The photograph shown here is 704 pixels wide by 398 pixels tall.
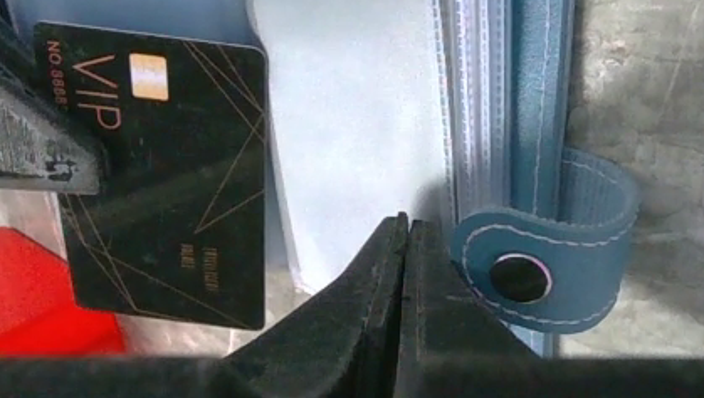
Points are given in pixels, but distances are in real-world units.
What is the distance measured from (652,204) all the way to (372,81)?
0.194 ft

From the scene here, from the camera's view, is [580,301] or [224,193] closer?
[580,301]

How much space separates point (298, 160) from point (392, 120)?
3.4cm

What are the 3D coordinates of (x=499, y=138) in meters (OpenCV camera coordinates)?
(0.027, -0.011, 0.131)

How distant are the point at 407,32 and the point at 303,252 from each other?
7.3 cm

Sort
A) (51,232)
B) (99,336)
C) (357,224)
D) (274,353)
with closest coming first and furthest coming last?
(274,353)
(357,224)
(99,336)
(51,232)

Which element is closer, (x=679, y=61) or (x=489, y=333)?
(x=489, y=333)

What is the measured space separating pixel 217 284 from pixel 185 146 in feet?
0.14

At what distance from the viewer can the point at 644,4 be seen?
0.368ft

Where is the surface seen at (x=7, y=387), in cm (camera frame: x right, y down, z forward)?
(-1.5, 0.8, 3.5)

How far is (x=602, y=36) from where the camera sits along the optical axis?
0.12 metres

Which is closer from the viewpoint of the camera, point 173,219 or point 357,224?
point 357,224

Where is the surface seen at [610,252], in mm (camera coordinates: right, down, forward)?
(42, 9, 116)

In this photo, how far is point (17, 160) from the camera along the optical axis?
18.2 centimetres

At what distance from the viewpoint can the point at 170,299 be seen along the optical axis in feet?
0.68

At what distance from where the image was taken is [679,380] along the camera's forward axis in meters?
0.03

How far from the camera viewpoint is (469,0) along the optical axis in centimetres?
12.2

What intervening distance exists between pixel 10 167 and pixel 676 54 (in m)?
0.15

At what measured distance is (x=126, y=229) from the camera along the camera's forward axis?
0.649 ft

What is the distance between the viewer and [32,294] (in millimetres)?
330

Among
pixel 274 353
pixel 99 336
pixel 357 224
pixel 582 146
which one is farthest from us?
pixel 99 336

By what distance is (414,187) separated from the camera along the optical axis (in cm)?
15.0

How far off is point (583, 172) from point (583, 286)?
24mm
